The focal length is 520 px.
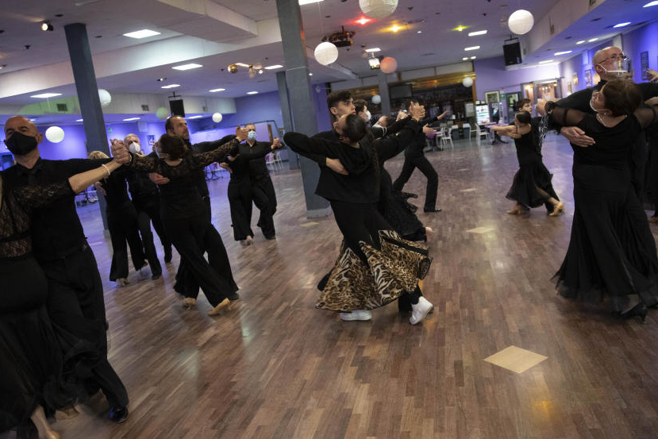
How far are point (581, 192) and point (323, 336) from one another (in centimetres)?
194

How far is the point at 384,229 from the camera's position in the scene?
3.67 m

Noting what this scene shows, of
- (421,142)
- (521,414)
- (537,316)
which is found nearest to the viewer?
(521,414)

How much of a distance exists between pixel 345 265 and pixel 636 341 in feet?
6.01

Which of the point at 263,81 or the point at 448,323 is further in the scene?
the point at 263,81

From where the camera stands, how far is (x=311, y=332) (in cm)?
372

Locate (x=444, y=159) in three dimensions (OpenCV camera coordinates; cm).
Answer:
(367, -188, 1620)

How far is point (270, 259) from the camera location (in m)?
6.19

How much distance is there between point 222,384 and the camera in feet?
10.1

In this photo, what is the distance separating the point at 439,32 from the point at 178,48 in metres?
8.32

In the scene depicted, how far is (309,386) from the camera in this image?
290 centimetres

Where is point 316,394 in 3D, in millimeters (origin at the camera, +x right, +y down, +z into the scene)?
(-68, 947, 2791)

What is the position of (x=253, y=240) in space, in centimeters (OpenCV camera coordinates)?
(-110, 31, 757)

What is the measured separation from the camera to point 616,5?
1161 cm

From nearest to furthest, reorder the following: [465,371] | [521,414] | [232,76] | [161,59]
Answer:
[521,414] → [465,371] → [161,59] → [232,76]

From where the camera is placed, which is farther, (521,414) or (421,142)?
(421,142)

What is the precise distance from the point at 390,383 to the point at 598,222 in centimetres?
160

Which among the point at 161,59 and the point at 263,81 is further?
the point at 263,81

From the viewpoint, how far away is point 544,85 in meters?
26.8

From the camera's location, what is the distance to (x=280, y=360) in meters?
3.30

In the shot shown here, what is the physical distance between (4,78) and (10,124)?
13439mm

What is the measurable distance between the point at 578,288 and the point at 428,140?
2186cm

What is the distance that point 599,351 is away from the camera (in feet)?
9.11
